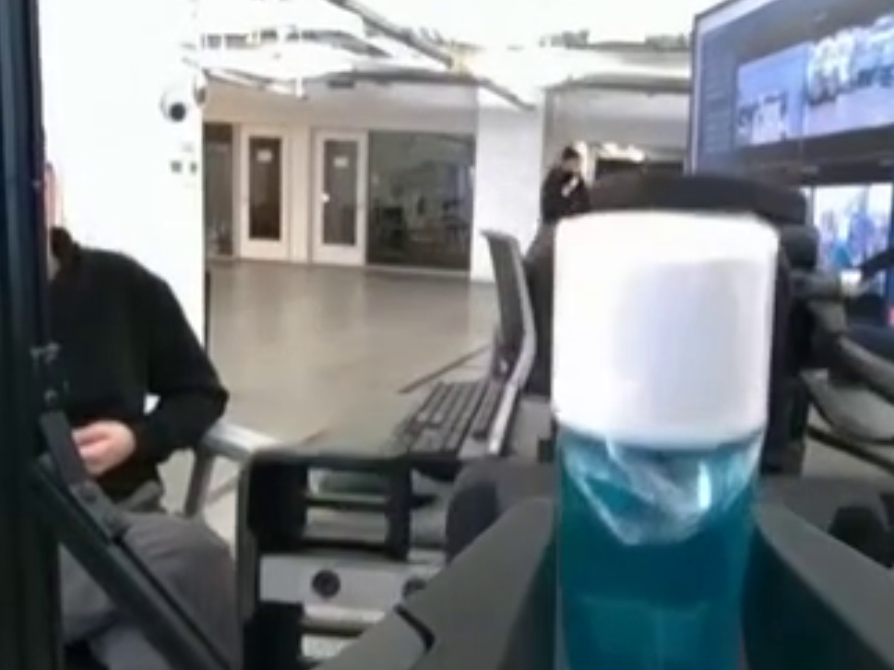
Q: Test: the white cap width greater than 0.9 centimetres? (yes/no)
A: Yes.
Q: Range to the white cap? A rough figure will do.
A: The camera is 8 centimetres from the white cap.
